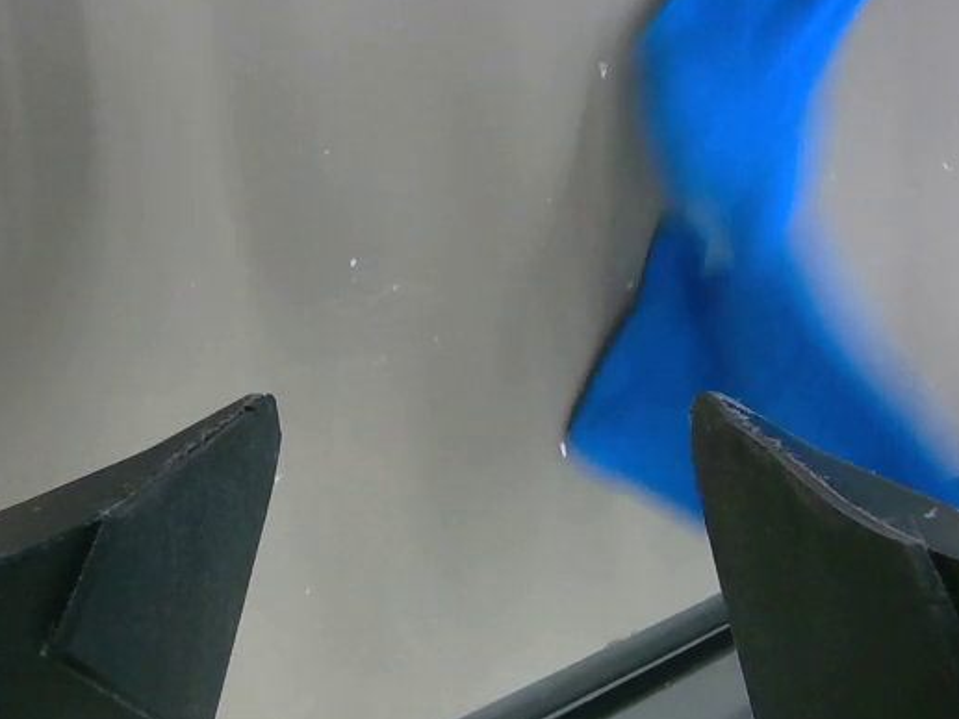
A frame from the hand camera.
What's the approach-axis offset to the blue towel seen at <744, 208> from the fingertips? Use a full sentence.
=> Along the tool axis, the blue towel seen at <744, 208> sits beyond the tool tip by 22.2cm.
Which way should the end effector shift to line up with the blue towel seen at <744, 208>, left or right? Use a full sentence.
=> The side of the gripper that the blue towel seen at <744, 208> is on is the right.
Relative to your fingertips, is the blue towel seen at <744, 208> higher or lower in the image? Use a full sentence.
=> In the image, the blue towel seen at <744, 208> appears higher than the fingertips.
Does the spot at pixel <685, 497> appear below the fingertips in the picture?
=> Yes.
